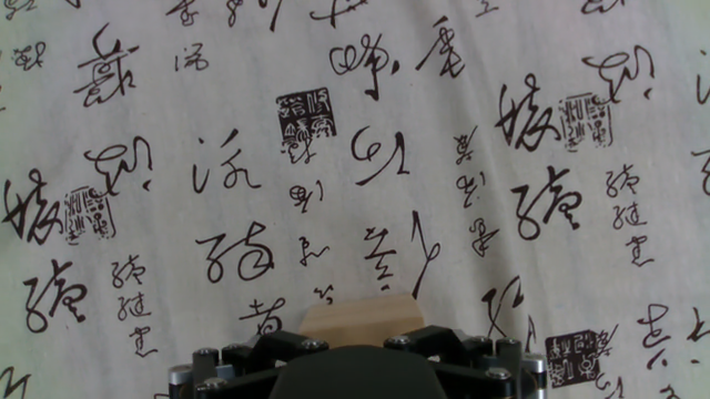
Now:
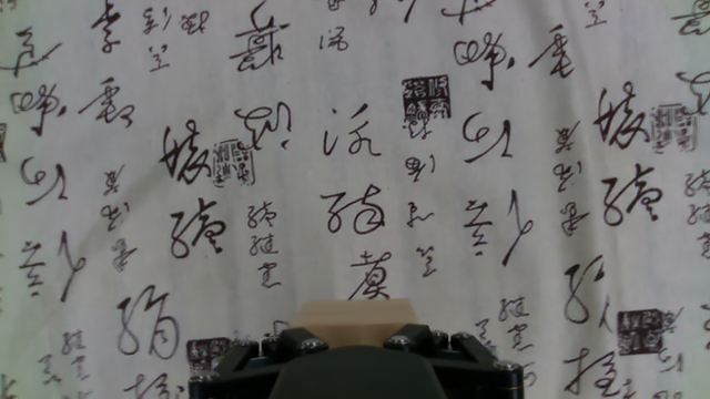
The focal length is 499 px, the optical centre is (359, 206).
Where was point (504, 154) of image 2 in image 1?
[400, 171]
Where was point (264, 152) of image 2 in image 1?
[122, 197]
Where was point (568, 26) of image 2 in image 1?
[455, 17]
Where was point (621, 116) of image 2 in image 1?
[526, 114]
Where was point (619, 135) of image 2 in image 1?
[526, 136]
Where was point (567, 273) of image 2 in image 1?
[484, 299]
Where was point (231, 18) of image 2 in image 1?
[71, 47]
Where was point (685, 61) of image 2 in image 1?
[590, 44]
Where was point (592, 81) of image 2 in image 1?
[490, 77]
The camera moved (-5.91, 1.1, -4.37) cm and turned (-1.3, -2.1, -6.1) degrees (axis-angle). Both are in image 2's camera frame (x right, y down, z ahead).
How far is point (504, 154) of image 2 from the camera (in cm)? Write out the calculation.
In image 1: (400, 171)
Lens distortion: small
Without the rotation = (400, 171) rotated by (1.3, 2.1, 6.1) degrees = (423, 165)
Disparity in x = 423 - 504 = -81 px
Pixels from centre = 423 - 359 = 64 px
Depth = (focal length × move right - pixels from centre × move ahead) / disparity = (499 × (-5.91) - 64 × (-4.37)) / (-81) = (-2949.09 - (-279.68)) / (-81) = -2669.41 / (-81) = 33.0 cm
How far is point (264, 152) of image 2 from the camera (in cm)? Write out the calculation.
In image 1: (122, 197)
Lens distortion: small
Without the rotation = (122, 197) rotated by (1.3, 2.1, 6.1) degrees = (147, 162)
Disparity in x = 147 - 264 = -117 px
Pixels from centre = 147 - 359 = -212 px
Depth = (focal length × move right - pixels from centre × move ahead) / disparity = (499 × (-5.91) - (-212) × (-4.37)) / (-117) = (-2949.09 - 926.44) / (-117) = -3875.53 / (-117) = 33.1 cm
